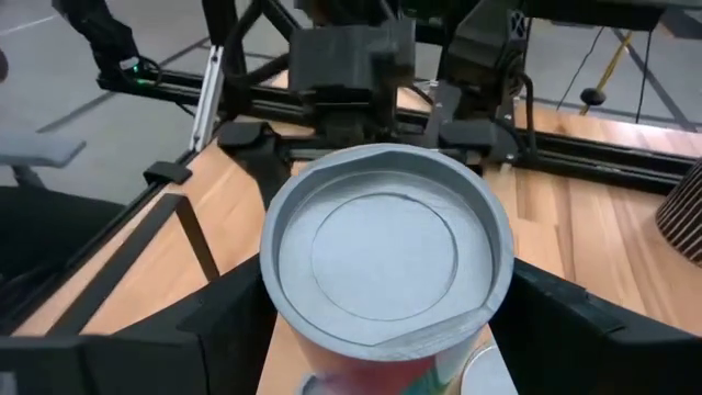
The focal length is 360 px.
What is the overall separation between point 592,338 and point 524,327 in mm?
20

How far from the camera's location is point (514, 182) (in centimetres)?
45.9

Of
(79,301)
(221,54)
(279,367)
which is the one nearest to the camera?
(79,301)

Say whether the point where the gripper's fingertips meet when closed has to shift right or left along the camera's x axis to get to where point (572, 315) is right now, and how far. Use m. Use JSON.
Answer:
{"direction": "right", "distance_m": 0.032}

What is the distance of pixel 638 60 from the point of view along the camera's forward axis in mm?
2651

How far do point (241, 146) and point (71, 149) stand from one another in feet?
2.387

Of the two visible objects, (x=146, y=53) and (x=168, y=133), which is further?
(x=146, y=53)

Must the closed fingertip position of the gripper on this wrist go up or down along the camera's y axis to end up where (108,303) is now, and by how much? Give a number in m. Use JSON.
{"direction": "down", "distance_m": 0.078}

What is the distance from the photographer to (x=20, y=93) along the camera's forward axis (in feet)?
7.498

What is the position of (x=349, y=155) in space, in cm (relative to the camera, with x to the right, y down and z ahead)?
(0.0, -1.2, 9.9)

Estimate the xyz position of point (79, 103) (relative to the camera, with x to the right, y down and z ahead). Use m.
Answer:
(-1.694, -0.608, 2.218)

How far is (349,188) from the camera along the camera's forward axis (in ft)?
0.328

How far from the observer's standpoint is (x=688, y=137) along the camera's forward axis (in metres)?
0.528

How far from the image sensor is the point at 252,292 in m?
0.077

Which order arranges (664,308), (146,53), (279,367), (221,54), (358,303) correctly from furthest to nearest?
(146,53)
(221,54)
(664,308)
(279,367)
(358,303)

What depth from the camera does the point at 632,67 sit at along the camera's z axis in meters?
2.585

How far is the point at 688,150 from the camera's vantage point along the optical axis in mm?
502

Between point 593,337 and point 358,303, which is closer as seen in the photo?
point 593,337

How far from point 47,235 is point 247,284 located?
68.7cm

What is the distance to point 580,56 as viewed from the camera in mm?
2621

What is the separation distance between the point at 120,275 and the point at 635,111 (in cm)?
277.3

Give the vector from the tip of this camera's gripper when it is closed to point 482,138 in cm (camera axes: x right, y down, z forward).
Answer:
(6.7, -5.4, 9.8)

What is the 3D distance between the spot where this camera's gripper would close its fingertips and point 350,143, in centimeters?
13.0

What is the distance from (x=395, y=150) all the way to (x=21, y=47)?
3.963 meters

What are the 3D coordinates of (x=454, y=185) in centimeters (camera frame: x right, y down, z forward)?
(2.8, -0.4, 9.5)

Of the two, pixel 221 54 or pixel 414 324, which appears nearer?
pixel 414 324

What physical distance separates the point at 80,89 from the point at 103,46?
7.536ft
